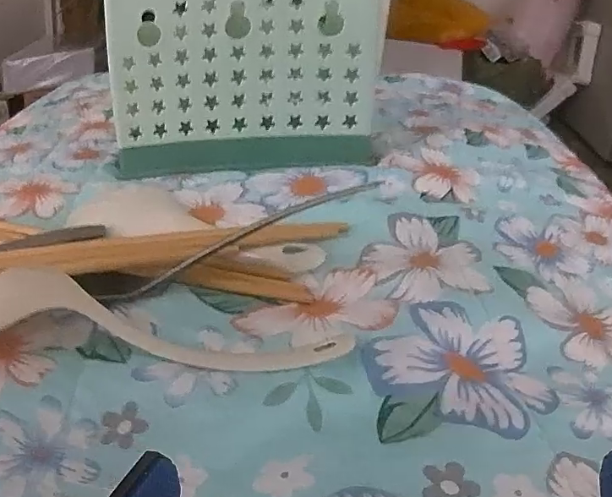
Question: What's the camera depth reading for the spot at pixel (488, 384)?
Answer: About 189 mm.

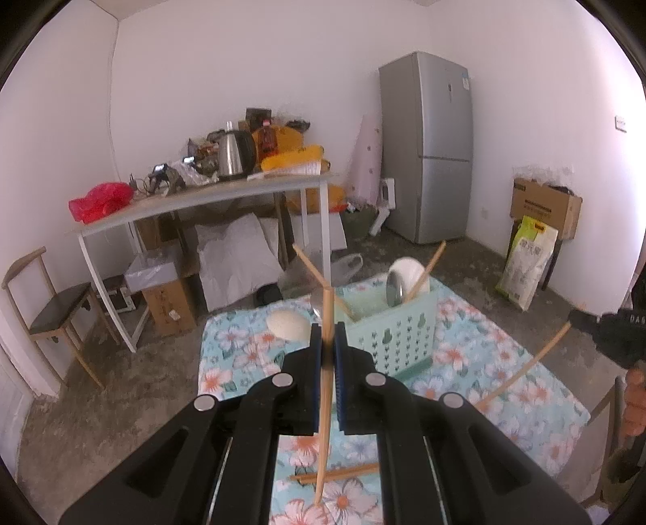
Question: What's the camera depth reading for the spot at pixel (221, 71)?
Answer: About 1465 mm.

